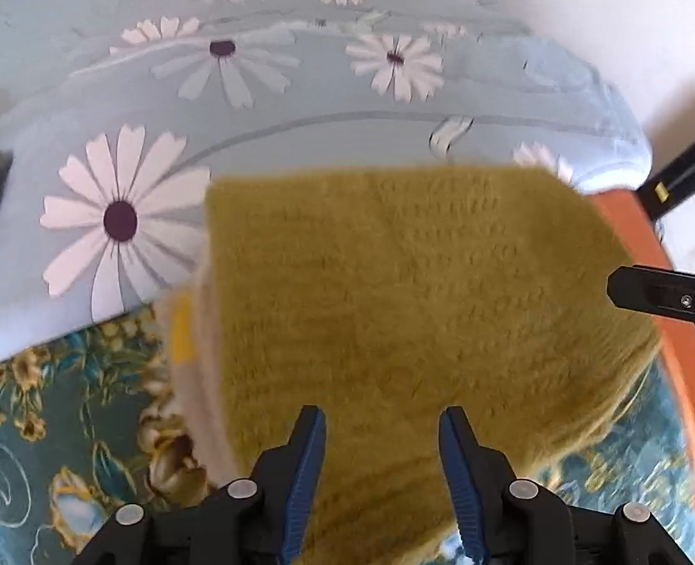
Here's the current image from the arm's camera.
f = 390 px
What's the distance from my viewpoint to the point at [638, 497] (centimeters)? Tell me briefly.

In this image, the depth of the point at [638, 497] is roughly 29.8 cm.

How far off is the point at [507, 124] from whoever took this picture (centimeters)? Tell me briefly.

From the lens, the point at [507, 124] is about 44.2 cm away.

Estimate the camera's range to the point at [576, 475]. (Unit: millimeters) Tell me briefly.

From the lens, the point at [576, 475] is about 305 mm away.

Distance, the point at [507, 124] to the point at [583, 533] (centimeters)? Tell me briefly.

As the crow flies, the point at [507, 124] to the point at [583, 533] is 49.1 cm.

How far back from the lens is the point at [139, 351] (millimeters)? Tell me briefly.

The camera sees the point at [139, 351] at a depth of 299 mm.

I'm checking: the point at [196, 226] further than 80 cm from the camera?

No

